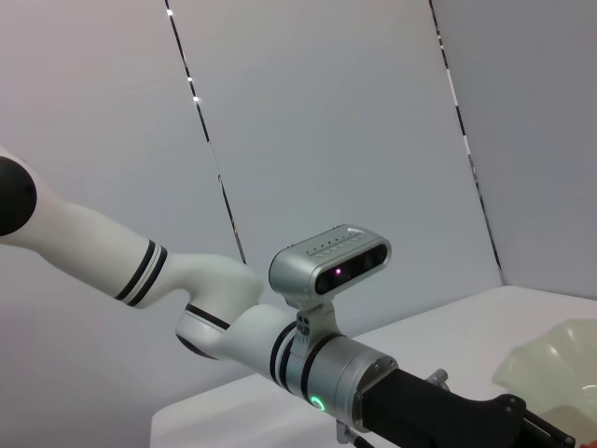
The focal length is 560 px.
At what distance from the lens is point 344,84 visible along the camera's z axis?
0.907m

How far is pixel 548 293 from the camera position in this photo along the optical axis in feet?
2.773

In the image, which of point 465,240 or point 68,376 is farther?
point 465,240

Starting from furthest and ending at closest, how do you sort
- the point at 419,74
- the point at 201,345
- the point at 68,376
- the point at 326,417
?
the point at 419,74 → the point at 68,376 → the point at 326,417 → the point at 201,345

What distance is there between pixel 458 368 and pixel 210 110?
0.516 m

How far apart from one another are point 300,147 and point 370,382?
1.807ft

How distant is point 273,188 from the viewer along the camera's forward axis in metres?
0.890

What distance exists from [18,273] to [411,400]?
637mm

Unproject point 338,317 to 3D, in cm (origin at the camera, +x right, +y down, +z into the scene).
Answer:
(5.3, 14.9, 91.3)

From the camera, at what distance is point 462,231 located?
94.7 centimetres

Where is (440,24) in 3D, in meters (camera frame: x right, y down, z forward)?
(0.221, -0.328, 0.929)

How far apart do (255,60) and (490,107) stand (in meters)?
0.368

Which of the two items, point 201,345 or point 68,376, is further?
point 68,376

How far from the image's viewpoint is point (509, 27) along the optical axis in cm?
77.6

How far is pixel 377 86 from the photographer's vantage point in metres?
0.917

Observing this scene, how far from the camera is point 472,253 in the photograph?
37.41 inches

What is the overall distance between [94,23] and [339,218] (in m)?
0.467

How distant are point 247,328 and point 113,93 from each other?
50.1 cm

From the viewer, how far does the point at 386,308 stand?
0.927 metres

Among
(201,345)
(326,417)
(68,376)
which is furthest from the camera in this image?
(68,376)

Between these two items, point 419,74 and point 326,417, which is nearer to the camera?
point 326,417

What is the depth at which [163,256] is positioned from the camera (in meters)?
0.546

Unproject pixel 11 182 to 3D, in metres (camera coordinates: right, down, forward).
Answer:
(-0.236, -0.035, 0.459)
